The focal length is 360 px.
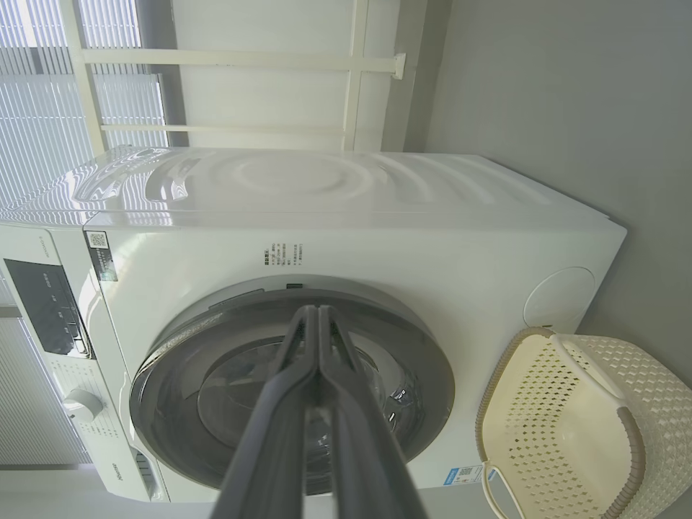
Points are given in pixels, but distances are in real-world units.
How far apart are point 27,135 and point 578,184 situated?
133.0cm

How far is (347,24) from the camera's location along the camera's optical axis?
3.190 feet

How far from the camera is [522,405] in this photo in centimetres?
59.2

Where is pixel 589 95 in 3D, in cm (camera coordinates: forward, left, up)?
(57.4, -37.3, 25.3)

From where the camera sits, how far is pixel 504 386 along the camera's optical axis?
0.57 m

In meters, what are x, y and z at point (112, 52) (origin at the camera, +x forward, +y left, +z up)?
(0.800, 0.573, 0.511)

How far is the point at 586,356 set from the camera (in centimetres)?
41.7

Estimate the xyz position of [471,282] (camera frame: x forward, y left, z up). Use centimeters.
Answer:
(47.4, -16.0, -3.0)

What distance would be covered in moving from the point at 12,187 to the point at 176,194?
37.92 inches

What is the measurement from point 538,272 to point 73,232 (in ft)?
1.85

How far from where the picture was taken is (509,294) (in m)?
0.49

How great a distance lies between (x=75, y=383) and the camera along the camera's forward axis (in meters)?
0.47

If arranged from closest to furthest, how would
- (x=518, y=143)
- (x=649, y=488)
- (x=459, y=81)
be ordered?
(x=649, y=488)
(x=518, y=143)
(x=459, y=81)

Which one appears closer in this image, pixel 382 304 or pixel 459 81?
pixel 382 304

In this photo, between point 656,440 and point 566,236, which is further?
point 566,236

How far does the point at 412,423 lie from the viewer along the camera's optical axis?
54.7 cm

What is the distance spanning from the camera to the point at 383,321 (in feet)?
1.36

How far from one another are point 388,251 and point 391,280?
0.04 metres

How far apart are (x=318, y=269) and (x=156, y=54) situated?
0.80 metres

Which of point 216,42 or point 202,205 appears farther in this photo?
point 216,42

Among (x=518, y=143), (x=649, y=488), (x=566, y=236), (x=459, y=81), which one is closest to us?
(x=649, y=488)

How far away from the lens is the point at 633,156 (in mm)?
503

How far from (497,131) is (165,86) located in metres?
0.87
